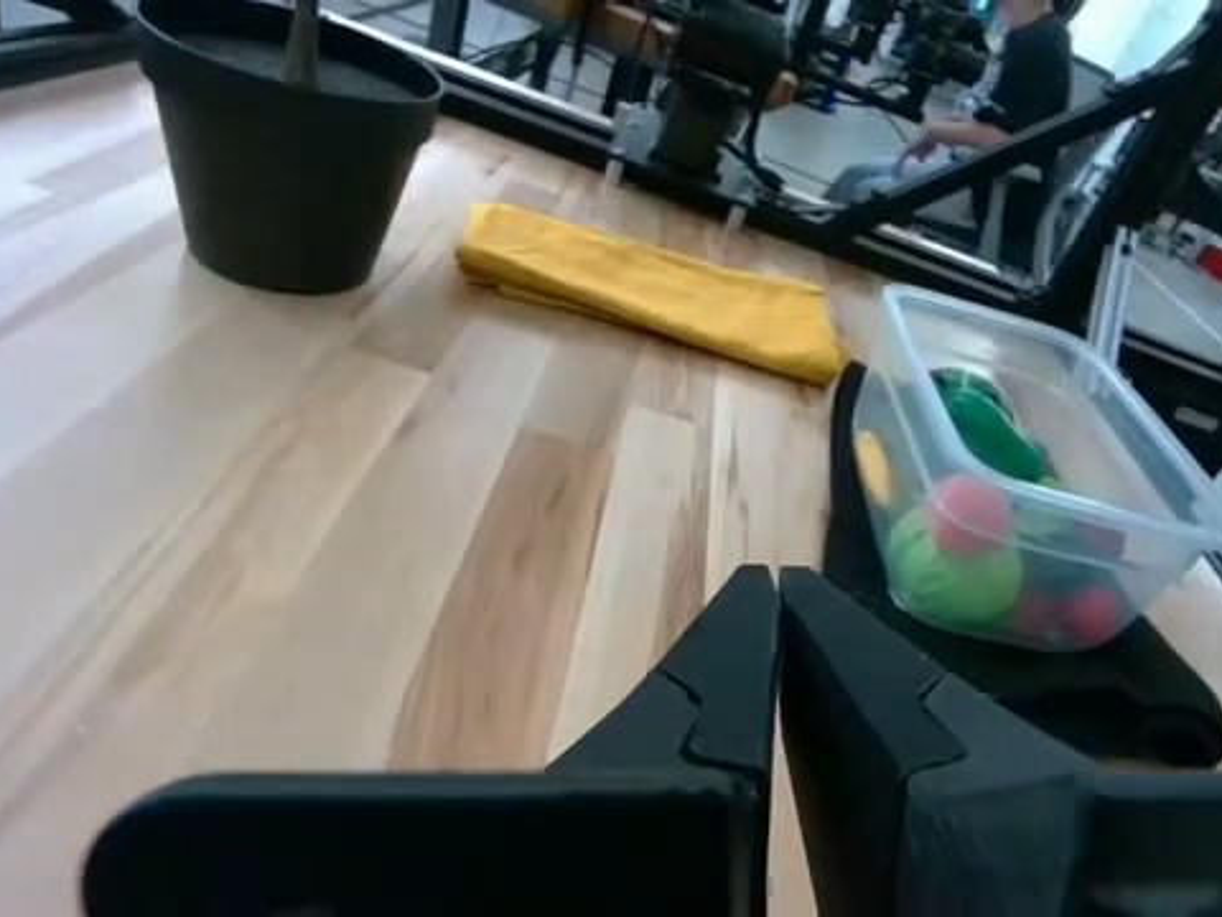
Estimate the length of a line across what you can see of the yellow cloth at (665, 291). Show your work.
True span ≈ 22.9 cm
Opposite edges: (467, 234), (839, 342)
Apparent span = √((839 - 467)² + (342 - 234)²) = 387 px
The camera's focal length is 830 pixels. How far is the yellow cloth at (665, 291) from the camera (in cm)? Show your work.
Depth = focal length × true span / apparent span = 830 × 22.9 / 387 = 49.1 cm
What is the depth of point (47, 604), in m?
0.221
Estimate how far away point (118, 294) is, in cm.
33.4
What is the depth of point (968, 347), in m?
0.429
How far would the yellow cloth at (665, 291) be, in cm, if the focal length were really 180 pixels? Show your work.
Depth = focal length × true span / apparent span = 180 × 22.9 / 387 = 10.7 cm
